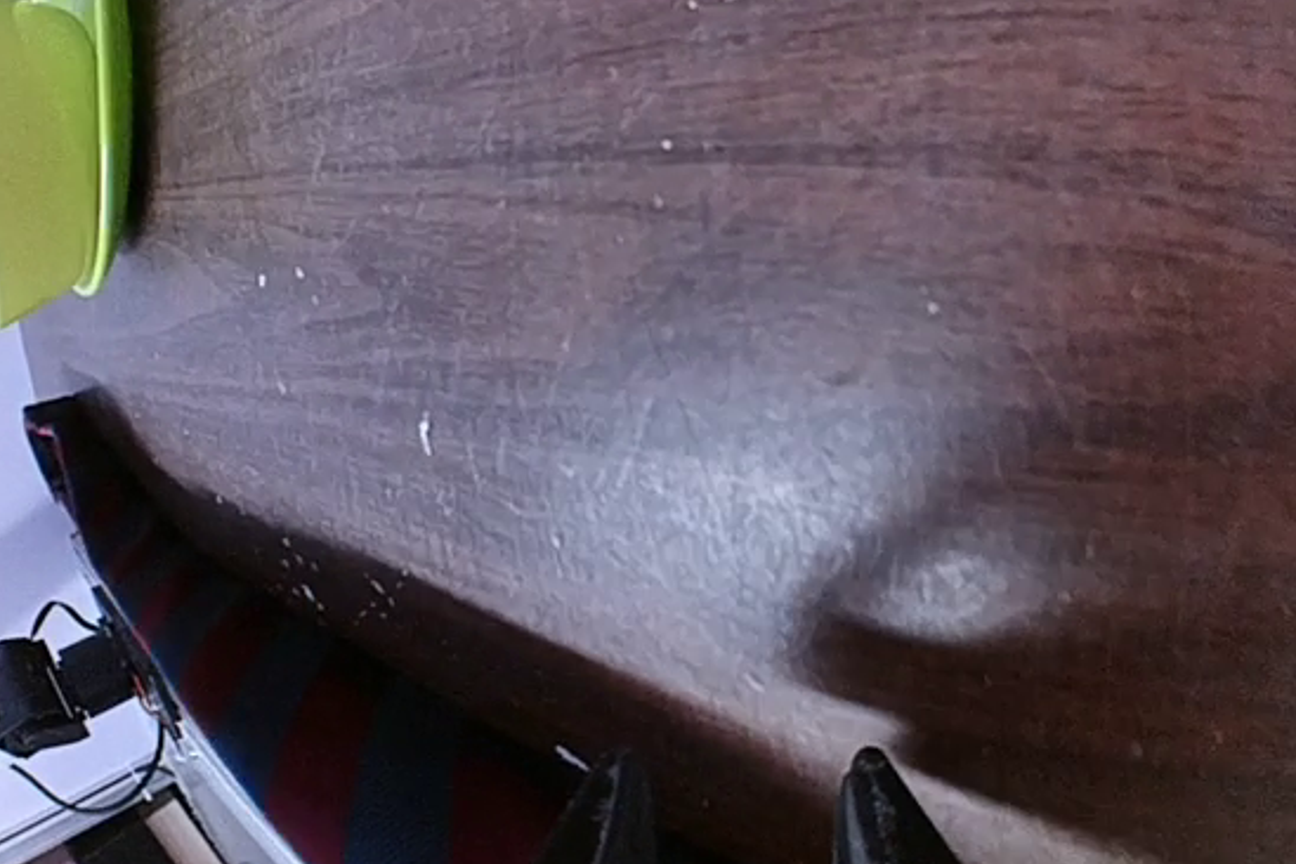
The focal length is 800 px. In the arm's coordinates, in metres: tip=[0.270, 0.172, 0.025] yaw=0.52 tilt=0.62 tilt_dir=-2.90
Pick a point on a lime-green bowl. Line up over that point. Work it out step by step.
Lime-green bowl: pixel (48, 220)
Where the gripper would land: (802, 723)
Gap right in the image ≈ -0.217 m
Gap up in the image ≈ 0.076 m
Image right, in the arm's axes = (cos(yaw), sin(yaw)) = (cos(0.52), sin(0.52)) = (0.868, 0.497)
Image up, in the arm's axes = (-sin(yaw), cos(yaw)) = (-0.497, 0.868)
Move = gap right × image right + gap up × image up = -0.217 × (0.868, 0.497) + 0.076 × (-0.497, 0.868) = (-0.226, -0.042) m
Target = tip + move = (0.270, 0.172) + (-0.226, -0.042) = (0.044, 0.130) m
Distance to move = √((-0.226)² + (-0.042)²) = 0.230 m
Lined up already (within 0.02 m)? 0.230 ≥ 0.02, so no
